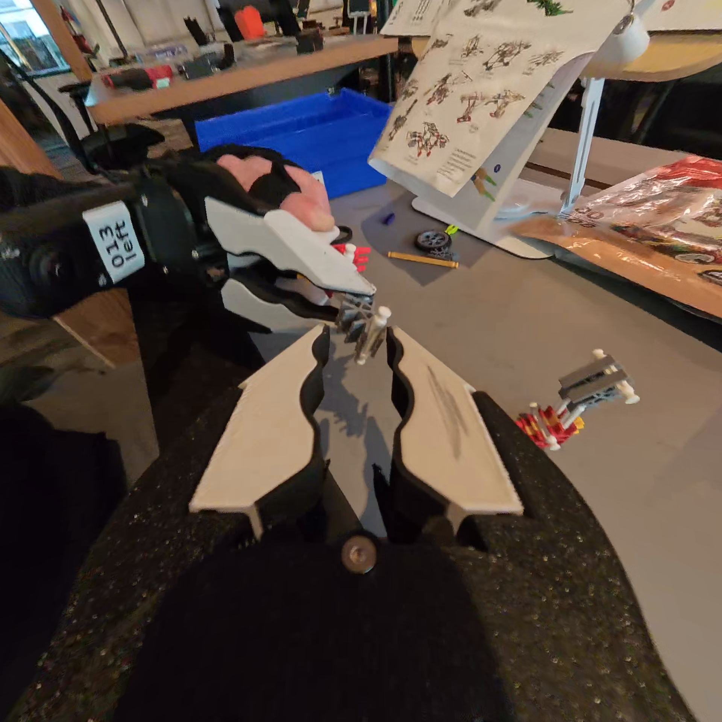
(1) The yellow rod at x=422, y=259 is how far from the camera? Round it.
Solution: 36 centimetres
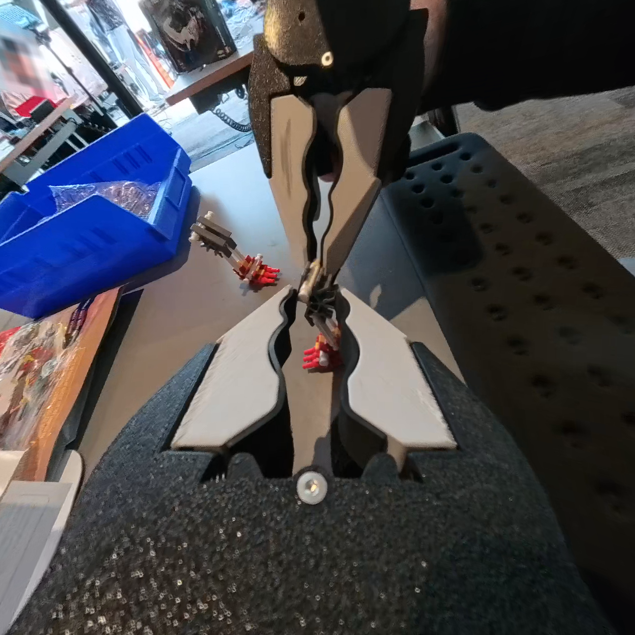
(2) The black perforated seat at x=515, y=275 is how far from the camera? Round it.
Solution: 16 centimetres
